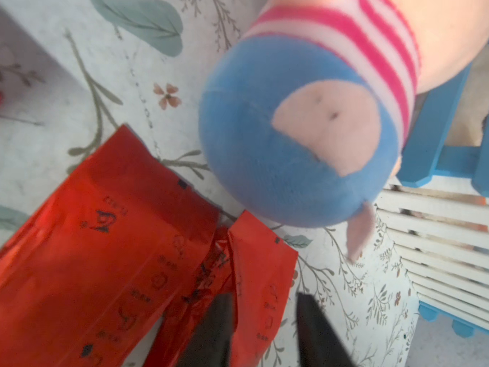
delta to the plush doll at (363, 33) (gripper frame)	right by 30 mm; up by 90 mm; forward by 21 mm
sideways offset of the bag at (44, 322) from fingertips	left by 65 mm
